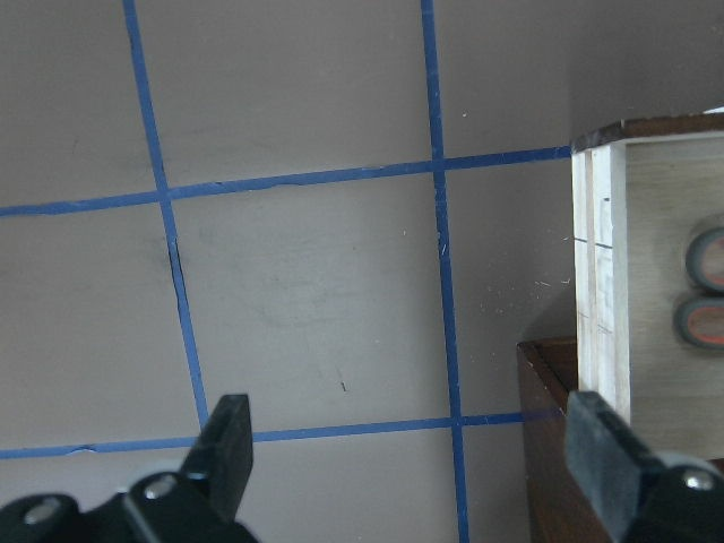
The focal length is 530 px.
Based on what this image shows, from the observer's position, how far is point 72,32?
43.4cm

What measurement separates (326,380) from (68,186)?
11.27 inches

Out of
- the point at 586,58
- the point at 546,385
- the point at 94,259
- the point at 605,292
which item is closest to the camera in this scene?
the point at 605,292

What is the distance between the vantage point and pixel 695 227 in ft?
1.091

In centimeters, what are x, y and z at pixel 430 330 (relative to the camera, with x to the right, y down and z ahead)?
(5.4, 5.5, 47.8)

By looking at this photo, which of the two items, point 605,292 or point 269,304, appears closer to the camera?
point 605,292

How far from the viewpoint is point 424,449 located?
504mm

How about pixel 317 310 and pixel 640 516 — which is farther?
pixel 317 310

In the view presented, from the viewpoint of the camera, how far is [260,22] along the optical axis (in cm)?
42.8

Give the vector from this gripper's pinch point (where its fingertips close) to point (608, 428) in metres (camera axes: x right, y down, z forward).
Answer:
(0.042, -0.003, -0.040)

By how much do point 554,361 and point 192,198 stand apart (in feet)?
1.100

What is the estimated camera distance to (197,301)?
48.1 centimetres

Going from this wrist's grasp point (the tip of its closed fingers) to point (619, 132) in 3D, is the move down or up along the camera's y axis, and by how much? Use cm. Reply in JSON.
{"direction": "up", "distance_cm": 10.7}

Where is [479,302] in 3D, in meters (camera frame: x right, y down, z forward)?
(0.096, 0.029, 0.471)

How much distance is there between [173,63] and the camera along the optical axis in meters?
0.437

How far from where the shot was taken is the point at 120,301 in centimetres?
48.3

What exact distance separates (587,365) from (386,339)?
0.190m

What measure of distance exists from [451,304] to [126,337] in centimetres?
30.2

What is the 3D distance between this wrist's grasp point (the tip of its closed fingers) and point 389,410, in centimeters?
35.0

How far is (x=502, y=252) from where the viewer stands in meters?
0.461

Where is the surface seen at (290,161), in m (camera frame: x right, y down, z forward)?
(-0.069, -0.093, 0.451)

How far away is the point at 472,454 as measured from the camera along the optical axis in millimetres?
503

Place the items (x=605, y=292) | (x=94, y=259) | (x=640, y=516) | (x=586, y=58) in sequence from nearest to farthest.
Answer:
(x=640, y=516)
(x=605, y=292)
(x=586, y=58)
(x=94, y=259)

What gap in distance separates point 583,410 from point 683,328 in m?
0.256

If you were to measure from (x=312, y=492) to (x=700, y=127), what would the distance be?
0.447 metres

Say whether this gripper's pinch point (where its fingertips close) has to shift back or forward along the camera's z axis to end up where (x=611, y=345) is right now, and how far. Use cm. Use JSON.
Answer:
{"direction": "forward", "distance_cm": 13.8}

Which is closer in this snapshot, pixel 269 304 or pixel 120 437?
pixel 269 304
